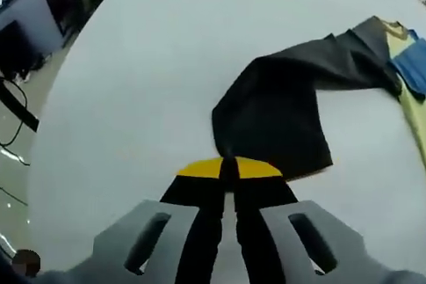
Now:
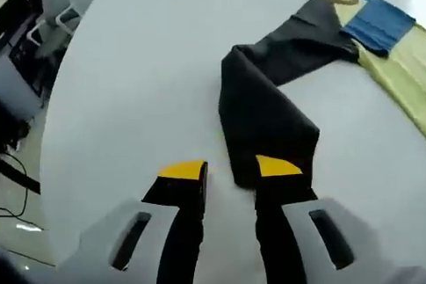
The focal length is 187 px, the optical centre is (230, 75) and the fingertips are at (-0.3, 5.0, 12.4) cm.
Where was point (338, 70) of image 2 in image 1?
[377, 98]
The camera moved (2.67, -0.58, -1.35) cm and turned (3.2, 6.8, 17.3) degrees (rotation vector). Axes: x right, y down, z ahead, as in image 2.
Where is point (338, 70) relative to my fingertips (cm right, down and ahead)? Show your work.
Same point in image 1: (377, 98)
Lens distortion: too large to triangulate
Depth by eye ≈ 20.0 cm
Right of the camera ≈ 13.1 cm
Down from the camera ≈ -0.6 cm
From the fingertips = (right, down, depth) − fingertips = (13.1, -0.6, 20.0) − (-0.3, 5.0, 12.4) = (13.4, -5.6, 7.6) cm
Between the fingers? no
